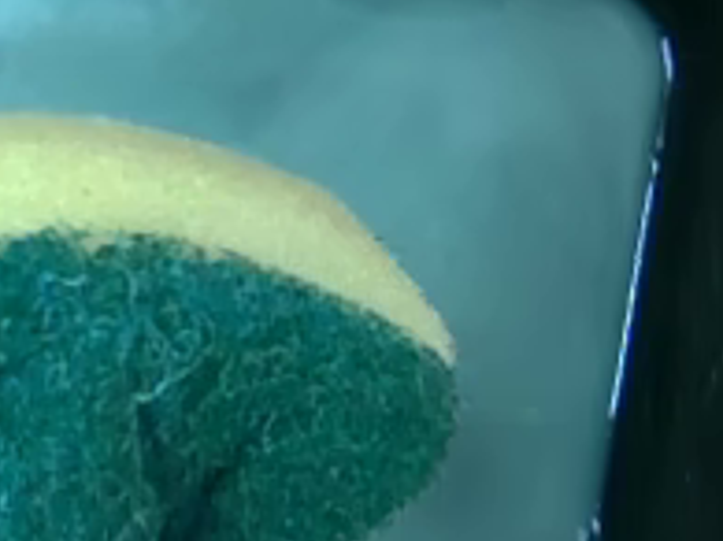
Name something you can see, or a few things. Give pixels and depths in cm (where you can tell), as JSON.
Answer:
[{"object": "soapy water", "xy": [335, 105]}, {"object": "green-and-yellow sponge", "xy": [61, 409], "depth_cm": 7.1}]

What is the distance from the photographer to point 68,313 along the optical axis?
6.9 centimetres

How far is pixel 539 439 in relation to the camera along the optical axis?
23.4cm

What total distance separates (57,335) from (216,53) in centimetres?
16.1

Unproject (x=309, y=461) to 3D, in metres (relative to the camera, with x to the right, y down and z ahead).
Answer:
(-0.004, 0.013, 0.083)

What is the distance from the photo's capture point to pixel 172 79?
0.727 feet

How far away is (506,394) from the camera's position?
233 mm

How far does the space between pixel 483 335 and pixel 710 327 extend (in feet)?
0.120

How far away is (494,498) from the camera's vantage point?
0.758ft

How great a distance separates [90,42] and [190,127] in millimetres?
25

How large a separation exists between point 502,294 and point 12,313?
172 millimetres

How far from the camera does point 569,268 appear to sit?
23.8 cm

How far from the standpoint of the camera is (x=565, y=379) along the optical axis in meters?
0.236

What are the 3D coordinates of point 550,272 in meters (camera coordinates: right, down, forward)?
(0.032, 0.000, 0.237)

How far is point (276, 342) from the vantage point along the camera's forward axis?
76 millimetres
